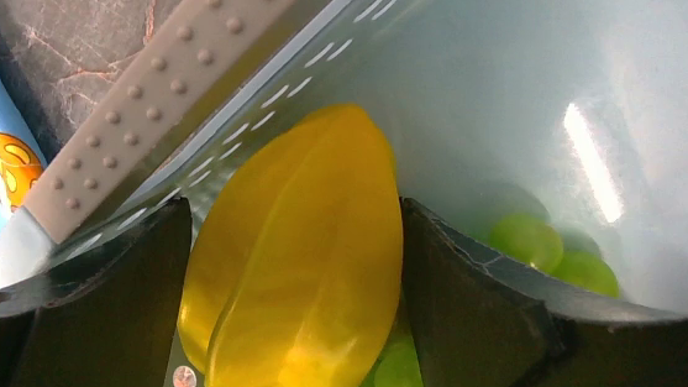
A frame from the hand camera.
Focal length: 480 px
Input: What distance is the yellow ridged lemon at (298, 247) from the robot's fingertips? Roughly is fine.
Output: Around 4 cm
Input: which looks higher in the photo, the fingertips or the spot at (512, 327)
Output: The fingertips
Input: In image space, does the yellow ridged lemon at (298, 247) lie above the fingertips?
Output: No
